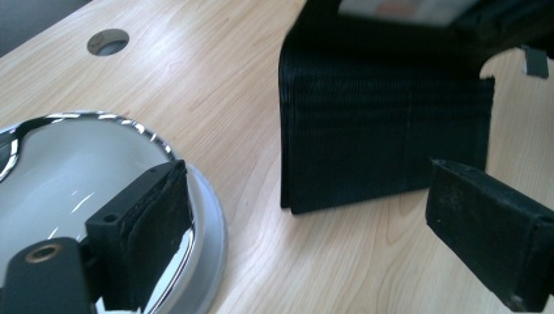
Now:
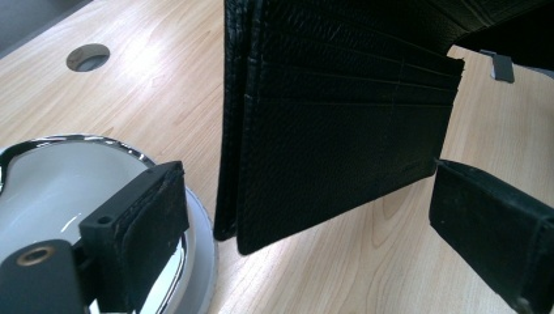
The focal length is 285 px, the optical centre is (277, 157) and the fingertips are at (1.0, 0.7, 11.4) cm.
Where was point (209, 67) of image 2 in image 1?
[226, 54]
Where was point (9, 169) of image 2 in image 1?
[24, 143]
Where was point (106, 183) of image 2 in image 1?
[120, 164]
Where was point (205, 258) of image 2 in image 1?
[214, 245]
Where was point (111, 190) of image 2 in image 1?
[125, 172]
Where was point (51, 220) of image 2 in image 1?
[64, 198]
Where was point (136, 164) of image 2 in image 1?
[149, 145]
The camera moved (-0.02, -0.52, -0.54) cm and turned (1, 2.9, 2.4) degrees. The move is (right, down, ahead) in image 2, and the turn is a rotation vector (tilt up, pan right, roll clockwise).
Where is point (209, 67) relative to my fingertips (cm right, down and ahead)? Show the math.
Same point in image 1: (226, 54)
Lens distortion: small
Corrected for the turn = (226, 54) rotated by (-1, -2.9, -2.4) degrees = (207, 61)
Parallax in y = 61 - 67 = -6 px, too small to triangulate
Depth ≈ 33.2 cm
Right of the camera = (x - centre x) · depth / focal length = (209 - 277) · 33.2 / 285 = -7.9 cm
Down from the camera = (y - centre y) · depth / focal length = (67 - 157) · 33.2 / 285 = -10.5 cm
Offset = (right, down, depth) - fingertips = (-7.9, -10.5, 33.2) - (1.0, 0.7, 11.4) = (-8.9, -11.2, 21.8) cm
Between the fingers? no
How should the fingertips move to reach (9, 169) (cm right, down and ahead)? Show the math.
Same point in image 1: (24, 143)
Lens distortion: small
Corrected for the turn = (24, 143) rotated by (-1, -2.9, -2.4) degrees = (-3, 159)
Parallax in x = -3 - 9 = -12 px
Pixels from centre = -3 - 277 = -280 px
Depth = (focal length · move right - pixels from centre · move ahead) / parallax = (285 · (-0.02) - (-280) · (-0.54)) / (-12) = (-5.7 - 151.2) / (-12) = -156.9 / (-12) = 13.1 cm
Right of the camera = (x - centre x) · depth / focal length = (9 - 277) · 13.1 / 285 = -12.3 cm
Down from the camera = (y - centre y) · depth / focal length = (169 - 157) · 13.1 / 285 = 0.6 cm
Offset = (right, down, depth) - fingertips = (-12.3, 0.6, 13.1) - (1.0, 0.7, 11.4) = (-13.3, -0.1, 1.7) cm
Between the fingers? no
